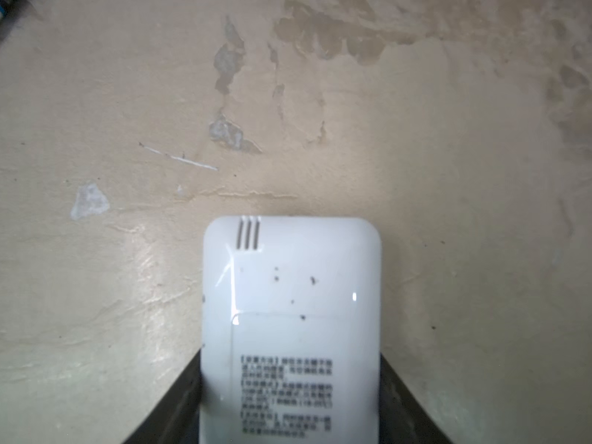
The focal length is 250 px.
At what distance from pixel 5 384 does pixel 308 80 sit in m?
0.183

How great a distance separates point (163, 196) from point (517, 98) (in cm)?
18.1

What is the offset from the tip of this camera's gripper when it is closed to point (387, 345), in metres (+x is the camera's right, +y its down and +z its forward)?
(0.043, 0.000, 0.014)

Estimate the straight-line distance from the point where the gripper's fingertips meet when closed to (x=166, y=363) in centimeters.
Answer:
5.1

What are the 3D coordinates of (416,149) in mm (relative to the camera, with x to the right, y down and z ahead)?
(58, -33, 123)

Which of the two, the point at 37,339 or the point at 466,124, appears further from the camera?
the point at 466,124

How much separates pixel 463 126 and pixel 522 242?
57 mm

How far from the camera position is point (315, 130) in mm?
123

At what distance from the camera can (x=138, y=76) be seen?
12.3 centimetres

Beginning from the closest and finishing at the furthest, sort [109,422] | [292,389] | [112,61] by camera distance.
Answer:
[292,389] → [109,422] → [112,61]

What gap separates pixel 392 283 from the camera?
4.43 inches

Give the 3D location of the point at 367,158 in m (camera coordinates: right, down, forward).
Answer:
(0.034, -0.029, 0.121)

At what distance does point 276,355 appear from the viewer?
0.222ft

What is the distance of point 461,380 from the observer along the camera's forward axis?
10.8 centimetres

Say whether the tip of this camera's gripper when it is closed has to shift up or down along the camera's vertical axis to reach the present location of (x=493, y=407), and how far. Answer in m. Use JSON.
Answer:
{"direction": "down", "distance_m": 0.022}

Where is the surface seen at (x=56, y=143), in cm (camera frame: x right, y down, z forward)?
(-11.6, -3.5, 11.6)

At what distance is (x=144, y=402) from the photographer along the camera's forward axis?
10.1 centimetres

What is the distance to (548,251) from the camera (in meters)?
0.118

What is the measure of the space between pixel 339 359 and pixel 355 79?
12.0cm

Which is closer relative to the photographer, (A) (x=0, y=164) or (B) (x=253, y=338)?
(B) (x=253, y=338)

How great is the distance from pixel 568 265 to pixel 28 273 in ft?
0.793

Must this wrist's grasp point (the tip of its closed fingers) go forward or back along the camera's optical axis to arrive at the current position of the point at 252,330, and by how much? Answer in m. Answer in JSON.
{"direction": "back", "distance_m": 0.027}

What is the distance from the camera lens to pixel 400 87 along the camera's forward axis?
0.421 feet

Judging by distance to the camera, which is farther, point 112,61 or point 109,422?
point 112,61

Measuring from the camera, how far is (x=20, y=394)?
9.9 centimetres

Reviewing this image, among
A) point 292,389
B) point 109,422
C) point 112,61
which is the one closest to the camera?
point 292,389
